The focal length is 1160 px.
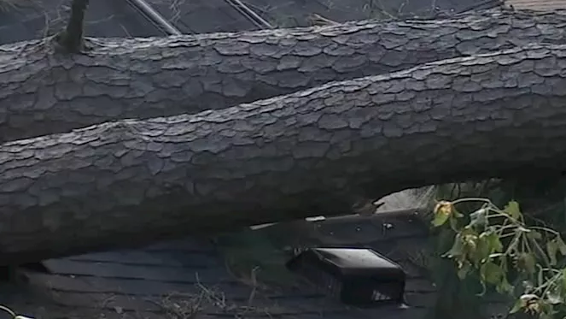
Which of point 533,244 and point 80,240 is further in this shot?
point 80,240

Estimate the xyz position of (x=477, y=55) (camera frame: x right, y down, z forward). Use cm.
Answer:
(52, -28, 307)

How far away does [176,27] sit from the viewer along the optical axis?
5076 mm

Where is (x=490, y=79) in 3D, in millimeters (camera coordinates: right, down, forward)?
(511, -197, 2822)

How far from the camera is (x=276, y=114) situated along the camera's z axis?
286 centimetres

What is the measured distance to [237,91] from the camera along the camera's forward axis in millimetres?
3361

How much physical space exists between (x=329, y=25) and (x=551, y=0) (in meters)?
6.92

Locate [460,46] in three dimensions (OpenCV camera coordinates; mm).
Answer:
(532, -337, 3434)

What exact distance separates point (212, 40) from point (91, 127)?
68 cm

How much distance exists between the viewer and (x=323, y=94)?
289 cm

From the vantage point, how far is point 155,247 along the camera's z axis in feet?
12.2

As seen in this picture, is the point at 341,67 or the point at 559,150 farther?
the point at 341,67

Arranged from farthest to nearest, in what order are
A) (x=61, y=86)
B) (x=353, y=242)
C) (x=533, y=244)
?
(x=353, y=242)
(x=61, y=86)
(x=533, y=244)

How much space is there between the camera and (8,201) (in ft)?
9.23

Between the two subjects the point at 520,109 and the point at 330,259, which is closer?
the point at 520,109

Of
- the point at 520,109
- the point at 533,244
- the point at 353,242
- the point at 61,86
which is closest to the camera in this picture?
the point at 533,244

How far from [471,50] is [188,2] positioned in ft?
7.15

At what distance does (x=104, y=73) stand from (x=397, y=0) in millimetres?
2700

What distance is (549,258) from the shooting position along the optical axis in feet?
5.44

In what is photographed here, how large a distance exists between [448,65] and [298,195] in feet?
1.66

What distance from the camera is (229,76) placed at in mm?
3391

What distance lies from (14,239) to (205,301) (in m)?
0.72

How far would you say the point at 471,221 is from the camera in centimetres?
159
